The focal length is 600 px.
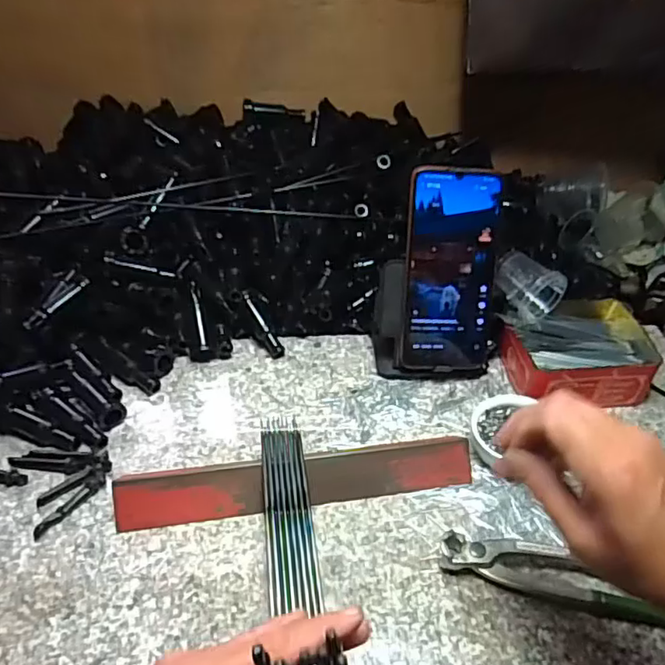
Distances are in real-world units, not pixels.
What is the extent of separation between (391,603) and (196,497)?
0.522 ft

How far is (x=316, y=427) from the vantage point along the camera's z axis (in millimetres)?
501

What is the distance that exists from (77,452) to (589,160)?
69.7cm

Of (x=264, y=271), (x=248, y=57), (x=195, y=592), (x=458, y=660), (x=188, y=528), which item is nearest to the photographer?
(x=458, y=660)

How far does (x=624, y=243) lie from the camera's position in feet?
2.46

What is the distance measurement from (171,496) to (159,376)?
0.14 m

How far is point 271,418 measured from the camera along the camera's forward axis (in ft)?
1.66

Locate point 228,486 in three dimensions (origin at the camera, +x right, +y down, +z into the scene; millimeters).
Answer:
(-76, 113, 434)

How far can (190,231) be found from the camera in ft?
1.95

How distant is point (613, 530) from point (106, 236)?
50.3cm

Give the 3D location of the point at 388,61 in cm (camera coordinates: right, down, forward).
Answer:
(6.4, -29.4, 69.2)

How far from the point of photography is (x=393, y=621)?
366 millimetres

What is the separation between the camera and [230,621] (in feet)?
1.21

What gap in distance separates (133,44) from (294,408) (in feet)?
1.42

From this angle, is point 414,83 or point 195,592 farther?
point 414,83

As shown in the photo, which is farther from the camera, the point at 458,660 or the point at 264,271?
the point at 264,271

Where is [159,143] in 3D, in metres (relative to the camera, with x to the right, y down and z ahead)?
(-0.174, -0.188, 0.651)

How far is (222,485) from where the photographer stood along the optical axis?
1.424ft

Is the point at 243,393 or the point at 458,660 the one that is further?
the point at 243,393

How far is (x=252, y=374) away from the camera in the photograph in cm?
55.5

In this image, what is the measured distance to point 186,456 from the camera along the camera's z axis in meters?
0.48

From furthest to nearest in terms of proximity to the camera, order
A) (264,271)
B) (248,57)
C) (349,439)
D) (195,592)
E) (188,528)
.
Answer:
(248,57)
(264,271)
(349,439)
(188,528)
(195,592)

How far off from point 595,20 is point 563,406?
47.4 cm
